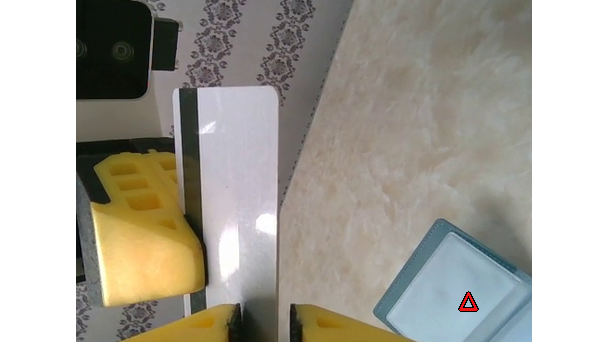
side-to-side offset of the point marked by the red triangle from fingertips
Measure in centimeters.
right 15.1

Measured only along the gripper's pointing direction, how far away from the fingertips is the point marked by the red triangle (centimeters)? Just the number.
13.3

